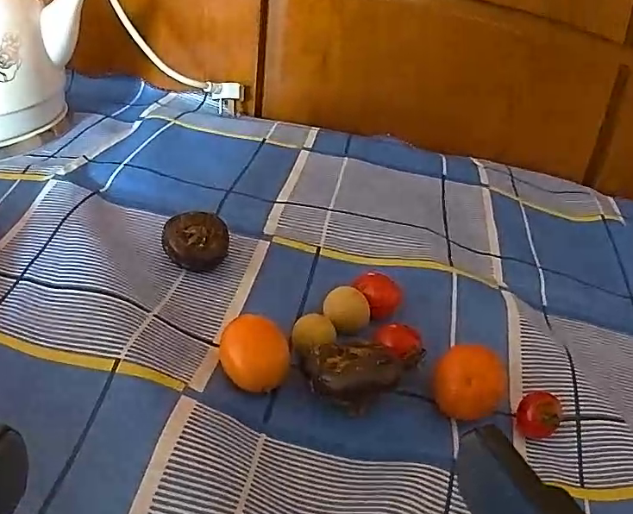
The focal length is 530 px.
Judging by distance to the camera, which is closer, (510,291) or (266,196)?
(510,291)

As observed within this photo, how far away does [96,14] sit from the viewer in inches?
20.52

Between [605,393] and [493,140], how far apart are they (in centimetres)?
33.5

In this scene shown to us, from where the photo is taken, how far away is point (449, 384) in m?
0.253

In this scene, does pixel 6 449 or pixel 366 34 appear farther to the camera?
pixel 366 34

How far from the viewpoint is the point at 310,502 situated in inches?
8.22

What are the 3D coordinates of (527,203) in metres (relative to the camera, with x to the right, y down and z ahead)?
(0.200, -0.050, 0.472)

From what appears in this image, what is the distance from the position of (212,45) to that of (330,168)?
0.204m

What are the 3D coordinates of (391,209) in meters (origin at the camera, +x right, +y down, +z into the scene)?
(0.060, -0.038, 0.424)

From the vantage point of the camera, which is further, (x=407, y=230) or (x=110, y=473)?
(x=407, y=230)

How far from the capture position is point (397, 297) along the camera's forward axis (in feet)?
1.036

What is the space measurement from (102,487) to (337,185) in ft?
1.028

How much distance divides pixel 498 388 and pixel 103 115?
0.451 metres

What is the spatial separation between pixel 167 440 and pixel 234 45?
440 mm

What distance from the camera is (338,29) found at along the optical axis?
508mm

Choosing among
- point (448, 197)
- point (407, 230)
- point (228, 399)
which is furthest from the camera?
point (448, 197)

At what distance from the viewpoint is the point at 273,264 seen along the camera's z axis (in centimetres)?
34.4

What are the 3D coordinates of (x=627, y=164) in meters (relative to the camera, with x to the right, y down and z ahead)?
(0.363, -0.107, 0.532)

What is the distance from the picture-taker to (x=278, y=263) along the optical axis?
1.138 ft

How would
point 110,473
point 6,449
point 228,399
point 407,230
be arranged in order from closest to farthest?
point 6,449
point 110,473
point 228,399
point 407,230

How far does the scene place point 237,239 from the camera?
0.361 meters

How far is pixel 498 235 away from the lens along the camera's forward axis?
0.417m

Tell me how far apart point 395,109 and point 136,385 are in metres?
0.415
